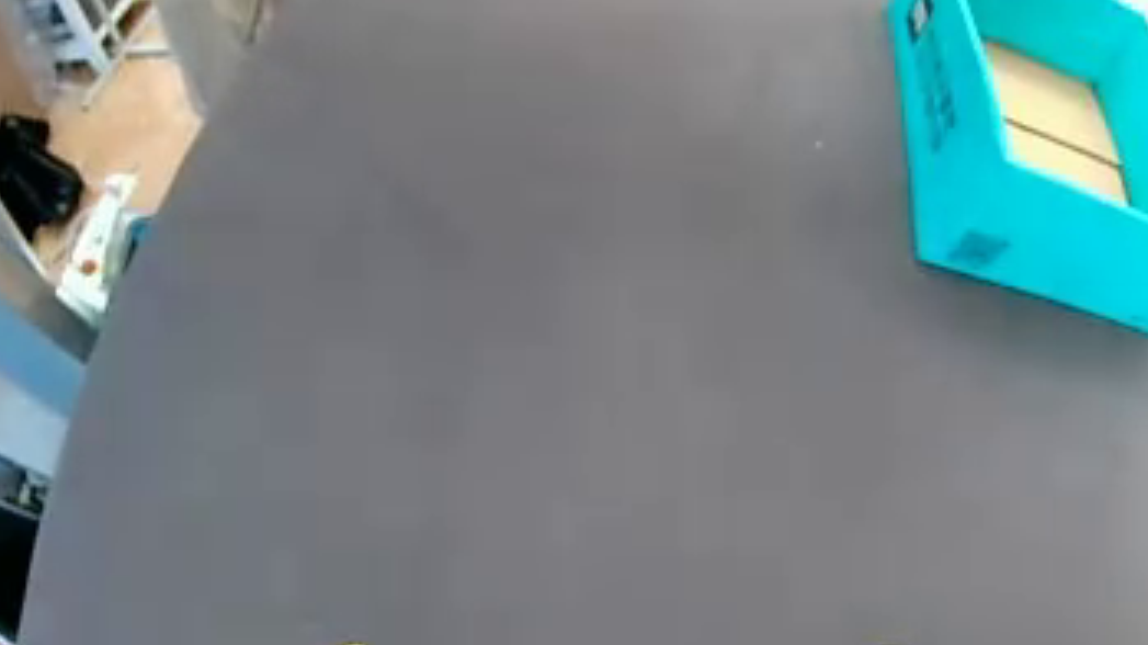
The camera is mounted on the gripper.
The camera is 43 cm above the table.
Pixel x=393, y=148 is 0 cm above the table.
